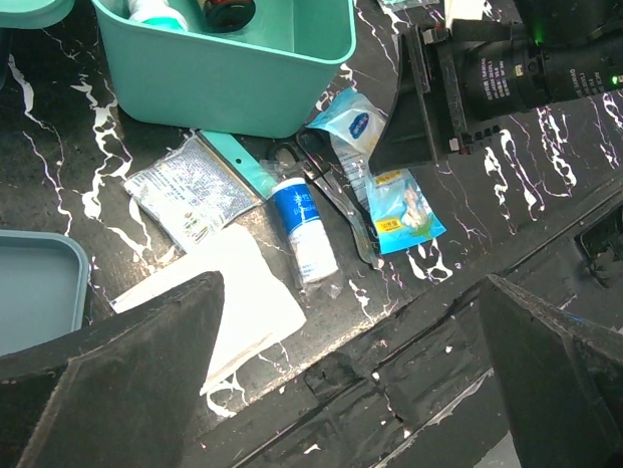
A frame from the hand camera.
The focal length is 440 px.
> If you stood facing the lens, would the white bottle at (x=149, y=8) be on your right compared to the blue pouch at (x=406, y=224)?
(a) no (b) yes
b
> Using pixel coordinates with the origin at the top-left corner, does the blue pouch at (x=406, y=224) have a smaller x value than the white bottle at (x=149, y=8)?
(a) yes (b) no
b
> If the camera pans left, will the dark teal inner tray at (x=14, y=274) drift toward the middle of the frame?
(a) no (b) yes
b
